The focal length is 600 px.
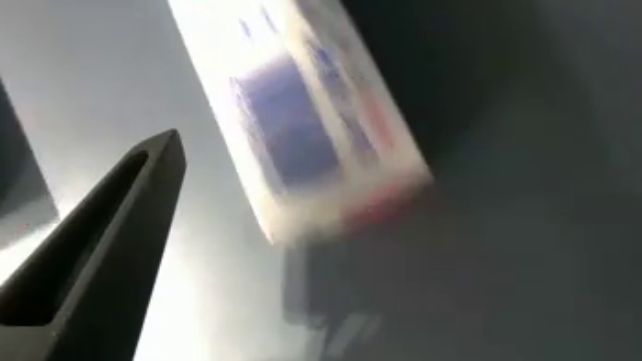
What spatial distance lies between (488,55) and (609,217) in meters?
0.071

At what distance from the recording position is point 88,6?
0.213m

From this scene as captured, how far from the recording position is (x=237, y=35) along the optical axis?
0.489 ft

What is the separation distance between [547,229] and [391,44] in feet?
0.279

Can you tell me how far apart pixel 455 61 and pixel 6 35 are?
6.11 inches

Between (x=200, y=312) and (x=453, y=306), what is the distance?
0.278 ft

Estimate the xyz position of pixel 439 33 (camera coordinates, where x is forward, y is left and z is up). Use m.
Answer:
(0.211, -0.043, 0.052)

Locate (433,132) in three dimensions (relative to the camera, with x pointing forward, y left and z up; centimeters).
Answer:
(20.7, -4.0, 1.7)

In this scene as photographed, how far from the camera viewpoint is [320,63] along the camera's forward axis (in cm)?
14.5

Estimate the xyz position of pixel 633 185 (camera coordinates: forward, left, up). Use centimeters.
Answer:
(20.4, -11.1, -0.2)

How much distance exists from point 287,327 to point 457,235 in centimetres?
6.5

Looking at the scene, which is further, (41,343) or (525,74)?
(525,74)

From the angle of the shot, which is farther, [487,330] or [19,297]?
[487,330]

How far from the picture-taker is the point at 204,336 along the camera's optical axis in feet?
0.662

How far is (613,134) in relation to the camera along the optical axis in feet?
0.676

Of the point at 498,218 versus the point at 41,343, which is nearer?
the point at 41,343

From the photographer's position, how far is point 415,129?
8.17 inches

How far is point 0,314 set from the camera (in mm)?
82

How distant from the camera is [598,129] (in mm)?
206

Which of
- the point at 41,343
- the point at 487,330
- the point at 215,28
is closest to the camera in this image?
the point at 41,343

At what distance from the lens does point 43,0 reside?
0.213 metres

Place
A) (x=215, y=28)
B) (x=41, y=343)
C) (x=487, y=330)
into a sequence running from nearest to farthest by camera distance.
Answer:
(x=41, y=343)
(x=215, y=28)
(x=487, y=330)

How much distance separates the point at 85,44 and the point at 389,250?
0.414 feet
